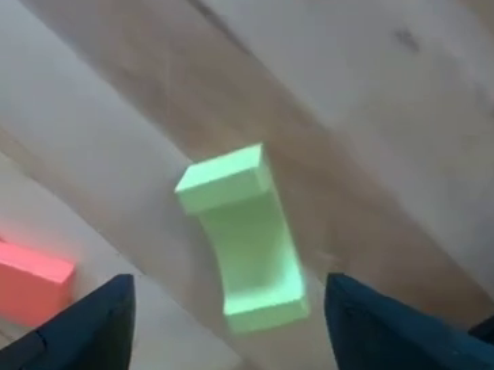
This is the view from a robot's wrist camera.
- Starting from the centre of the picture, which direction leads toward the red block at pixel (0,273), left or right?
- Left
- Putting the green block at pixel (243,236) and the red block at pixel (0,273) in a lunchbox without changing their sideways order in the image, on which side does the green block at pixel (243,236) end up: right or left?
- Right
